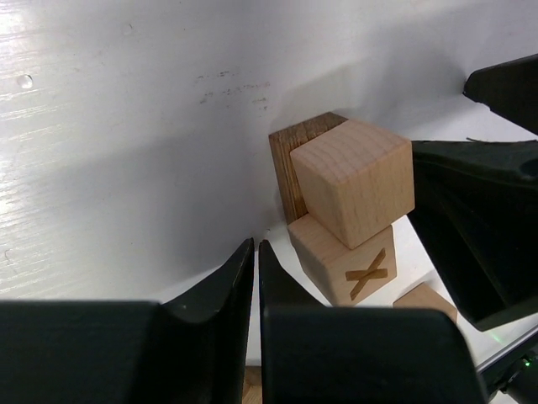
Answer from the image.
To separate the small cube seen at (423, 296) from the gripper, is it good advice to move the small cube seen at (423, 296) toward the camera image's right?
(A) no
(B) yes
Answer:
(B)
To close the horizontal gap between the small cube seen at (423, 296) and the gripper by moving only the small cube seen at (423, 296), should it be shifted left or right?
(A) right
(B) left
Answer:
(B)
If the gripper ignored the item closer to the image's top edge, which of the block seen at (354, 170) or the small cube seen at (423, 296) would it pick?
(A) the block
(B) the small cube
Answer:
(B)
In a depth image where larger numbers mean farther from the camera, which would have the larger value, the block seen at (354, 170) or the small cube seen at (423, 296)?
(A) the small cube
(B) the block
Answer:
(A)
